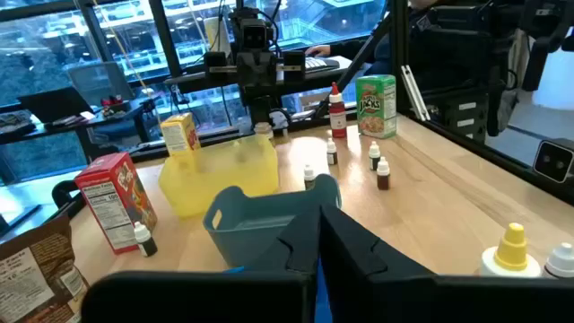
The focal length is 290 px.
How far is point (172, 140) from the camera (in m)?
0.541
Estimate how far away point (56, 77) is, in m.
2.933
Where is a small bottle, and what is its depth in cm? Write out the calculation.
Pixel: (146, 243)
Edge pixels: (136, 221), (151, 255)
Apparent size = √((151 − 136)² + (255 − 221)²) = 37 px
Real size ≈ 4.9 cm
Depth = focal length × real size ÷ apparent size = 290 × 4.9 ÷ 37 = 38.4 cm
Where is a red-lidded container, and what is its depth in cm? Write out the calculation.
Pixel: (337, 115)
Edge pixels: (336, 83), (338, 137)
Apparent size = √((338 − 336)² + (137 − 83)²) = 54 px
Real size ≈ 11.9 cm
Depth = focal length × real size ÷ apparent size = 290 × 11.9 ÷ 54 = 63.9 cm
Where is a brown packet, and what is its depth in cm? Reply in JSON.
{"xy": [42, 281], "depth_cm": 26.9}
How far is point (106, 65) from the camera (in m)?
2.545
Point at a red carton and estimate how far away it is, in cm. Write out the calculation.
Pixel: (108, 182)
Edge pixels: (94, 214), (143, 190)
Apparent size = √((143 − 94)² + (214 − 190)²) = 55 px
Real size ≈ 7.0 cm
Depth = focal length × real size ÷ apparent size = 290 × 7.0 ÷ 55 = 36.9 cm
